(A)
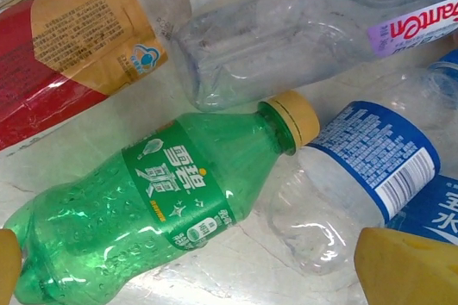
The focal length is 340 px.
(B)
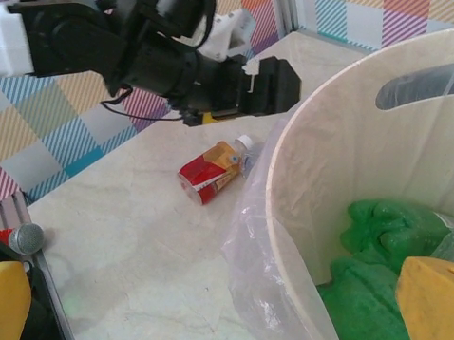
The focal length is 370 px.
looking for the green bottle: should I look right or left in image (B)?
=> right
